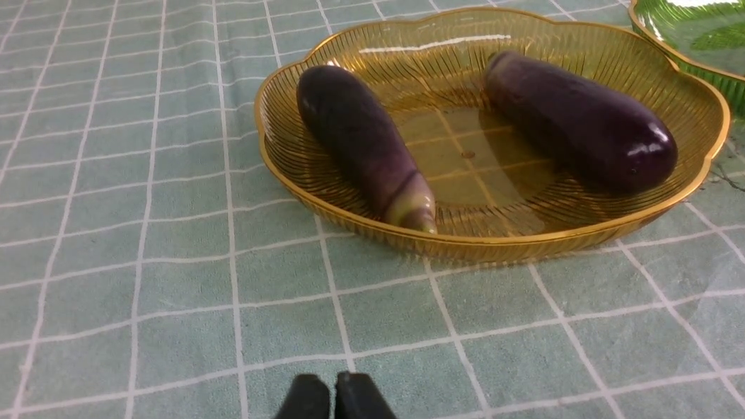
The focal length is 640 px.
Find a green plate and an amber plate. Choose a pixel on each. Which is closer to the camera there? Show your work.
Green plate: pixel (702, 30), depth ≈ 46.6 cm
Amber plate: pixel (517, 211), depth ≈ 33.9 cm
Comparison: 33.9 < 46.6
Closer to the camera: amber plate
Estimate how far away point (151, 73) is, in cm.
50.0
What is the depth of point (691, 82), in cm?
35.2
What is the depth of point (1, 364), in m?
0.290
